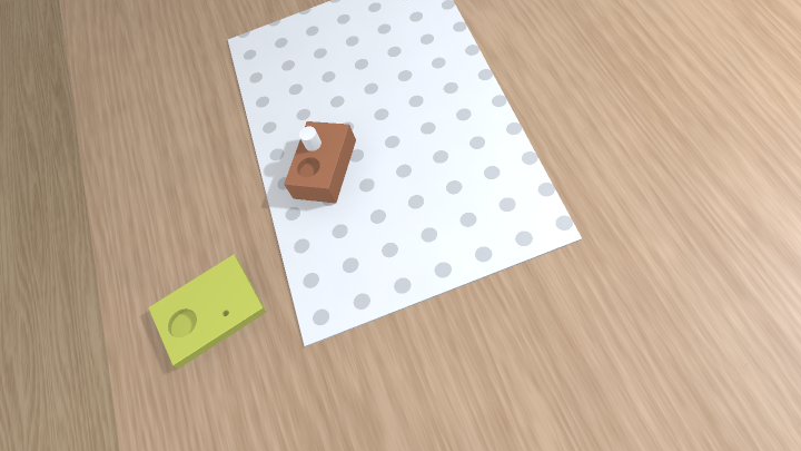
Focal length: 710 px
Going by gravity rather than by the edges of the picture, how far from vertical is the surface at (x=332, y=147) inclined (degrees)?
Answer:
Approximately 90 degrees.
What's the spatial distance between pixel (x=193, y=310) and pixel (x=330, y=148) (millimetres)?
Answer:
Approximately 214 millimeters.
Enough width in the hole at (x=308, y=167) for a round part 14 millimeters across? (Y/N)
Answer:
Y.
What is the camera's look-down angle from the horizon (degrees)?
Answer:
Approximately 59 degrees.
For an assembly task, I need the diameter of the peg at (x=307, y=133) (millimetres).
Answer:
Approximately 18 millimeters.
